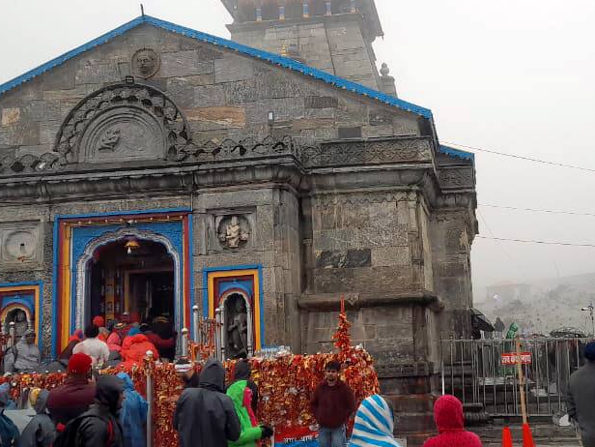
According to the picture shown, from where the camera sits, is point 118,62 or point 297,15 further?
point 297,15

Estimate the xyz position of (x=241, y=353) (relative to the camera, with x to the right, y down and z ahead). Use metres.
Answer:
(-0.85, 2.02, 13.47)

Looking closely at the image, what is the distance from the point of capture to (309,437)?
12.2m

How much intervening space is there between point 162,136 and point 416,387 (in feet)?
25.8

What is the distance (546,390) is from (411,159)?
593 centimetres

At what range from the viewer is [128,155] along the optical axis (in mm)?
19551

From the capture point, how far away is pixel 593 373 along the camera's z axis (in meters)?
8.52

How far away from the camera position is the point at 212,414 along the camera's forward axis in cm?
803

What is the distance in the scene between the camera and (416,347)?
58.6 feet

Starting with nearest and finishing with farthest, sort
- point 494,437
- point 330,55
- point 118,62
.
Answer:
point 494,437
point 118,62
point 330,55

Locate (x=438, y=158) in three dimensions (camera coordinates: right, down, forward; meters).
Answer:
(3.88, -1.80, 23.28)

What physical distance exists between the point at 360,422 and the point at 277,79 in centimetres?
1473

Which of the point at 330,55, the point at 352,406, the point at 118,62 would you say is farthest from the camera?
the point at 330,55

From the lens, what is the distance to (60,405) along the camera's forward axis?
24.7ft

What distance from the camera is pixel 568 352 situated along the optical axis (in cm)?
1806

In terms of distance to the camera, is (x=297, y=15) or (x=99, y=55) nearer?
(x=99, y=55)

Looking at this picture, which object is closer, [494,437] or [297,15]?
[494,437]

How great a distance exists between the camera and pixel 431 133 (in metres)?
20.4

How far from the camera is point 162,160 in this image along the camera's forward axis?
1915 centimetres

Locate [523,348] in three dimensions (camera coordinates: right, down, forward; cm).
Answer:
(539, 299, 2002)

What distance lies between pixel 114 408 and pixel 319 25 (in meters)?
30.3

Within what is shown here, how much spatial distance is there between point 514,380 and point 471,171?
21.4 feet

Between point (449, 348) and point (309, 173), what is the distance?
5607mm
